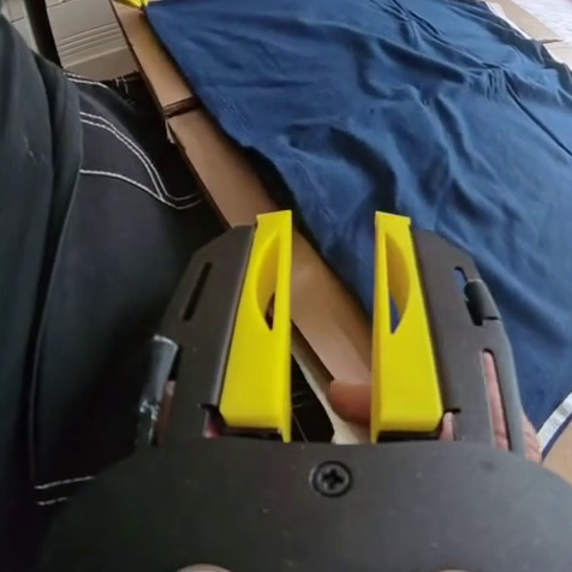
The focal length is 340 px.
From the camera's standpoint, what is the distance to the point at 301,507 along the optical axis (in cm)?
4.8

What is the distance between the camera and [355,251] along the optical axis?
20.5 centimetres

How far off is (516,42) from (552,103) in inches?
7.00

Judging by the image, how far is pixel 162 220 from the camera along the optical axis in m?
0.208

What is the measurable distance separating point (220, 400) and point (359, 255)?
6.02 inches

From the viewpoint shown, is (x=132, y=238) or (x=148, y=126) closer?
(x=132, y=238)

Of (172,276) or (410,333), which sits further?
(172,276)

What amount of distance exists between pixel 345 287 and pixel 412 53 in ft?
0.931

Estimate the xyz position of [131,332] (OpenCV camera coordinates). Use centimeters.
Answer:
(-7.9, 2.6, 16.7)

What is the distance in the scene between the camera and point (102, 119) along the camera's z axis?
190 millimetres

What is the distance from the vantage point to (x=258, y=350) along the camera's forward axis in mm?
77

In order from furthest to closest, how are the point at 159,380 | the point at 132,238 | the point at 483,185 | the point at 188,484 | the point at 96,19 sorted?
the point at 96,19
the point at 483,185
the point at 132,238
the point at 159,380
the point at 188,484

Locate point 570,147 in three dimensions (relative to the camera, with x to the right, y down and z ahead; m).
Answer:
(0.332, -0.150, 0.280)

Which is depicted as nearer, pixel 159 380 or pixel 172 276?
pixel 159 380

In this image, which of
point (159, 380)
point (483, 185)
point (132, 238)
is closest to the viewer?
point (159, 380)

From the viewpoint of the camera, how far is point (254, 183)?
0.227 metres

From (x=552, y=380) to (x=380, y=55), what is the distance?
1.128 ft

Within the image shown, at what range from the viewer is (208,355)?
77 mm

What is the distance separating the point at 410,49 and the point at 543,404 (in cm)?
36.1

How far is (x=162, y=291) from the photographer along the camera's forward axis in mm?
192

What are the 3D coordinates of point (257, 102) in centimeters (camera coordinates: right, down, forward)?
(-2.7, -14.7, 24.9)

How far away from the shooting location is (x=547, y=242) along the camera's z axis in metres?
0.222

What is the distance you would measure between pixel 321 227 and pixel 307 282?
37mm
